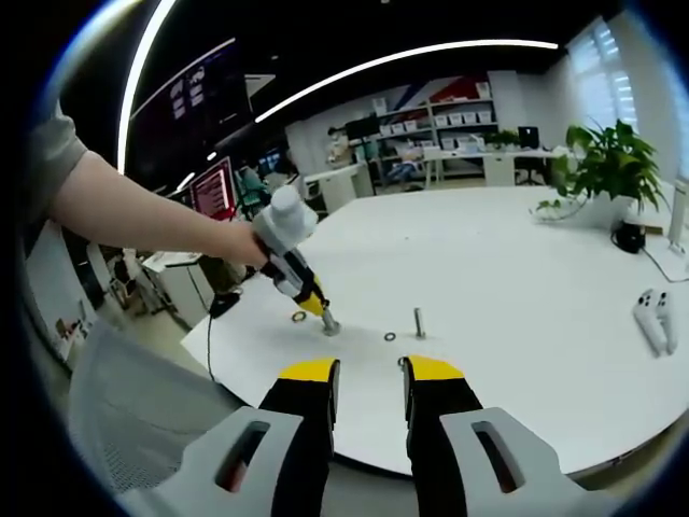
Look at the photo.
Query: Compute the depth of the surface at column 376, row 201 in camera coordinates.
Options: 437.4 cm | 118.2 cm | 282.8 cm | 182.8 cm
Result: 118.2 cm
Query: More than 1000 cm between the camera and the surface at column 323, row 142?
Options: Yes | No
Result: No
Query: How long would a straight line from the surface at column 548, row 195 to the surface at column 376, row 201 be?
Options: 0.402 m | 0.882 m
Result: 0.882 m
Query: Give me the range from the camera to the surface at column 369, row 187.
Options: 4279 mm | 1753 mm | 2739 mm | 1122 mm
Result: 4279 mm
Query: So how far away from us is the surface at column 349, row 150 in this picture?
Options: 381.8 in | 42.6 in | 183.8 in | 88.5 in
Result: 183.8 in
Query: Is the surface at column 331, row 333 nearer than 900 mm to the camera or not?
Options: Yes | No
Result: Yes
